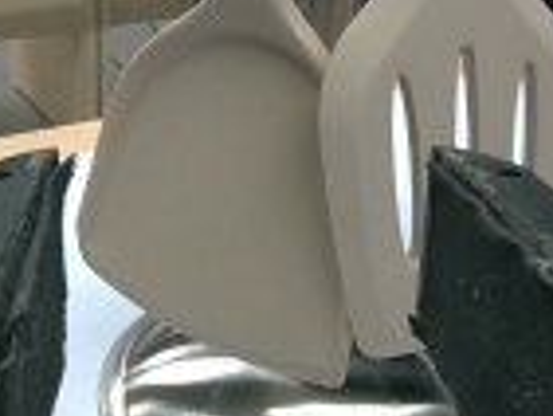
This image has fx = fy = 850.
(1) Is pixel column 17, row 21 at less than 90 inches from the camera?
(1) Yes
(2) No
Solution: (1)
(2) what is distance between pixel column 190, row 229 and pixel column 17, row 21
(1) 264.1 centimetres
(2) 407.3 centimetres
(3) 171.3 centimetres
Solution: (3)
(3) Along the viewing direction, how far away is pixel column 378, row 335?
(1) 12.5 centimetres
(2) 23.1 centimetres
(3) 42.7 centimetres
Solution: (2)
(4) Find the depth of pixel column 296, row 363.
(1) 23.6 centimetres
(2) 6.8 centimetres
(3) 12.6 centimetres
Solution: (1)
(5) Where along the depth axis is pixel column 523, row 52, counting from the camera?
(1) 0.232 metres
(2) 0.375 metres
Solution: (1)
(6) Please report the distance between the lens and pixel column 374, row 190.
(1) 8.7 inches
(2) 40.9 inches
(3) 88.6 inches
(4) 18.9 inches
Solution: (1)
